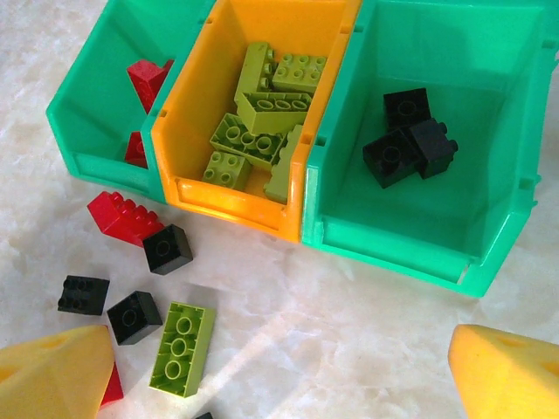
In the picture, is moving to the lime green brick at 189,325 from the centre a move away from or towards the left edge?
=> towards
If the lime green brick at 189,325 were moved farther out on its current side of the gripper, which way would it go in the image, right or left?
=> left
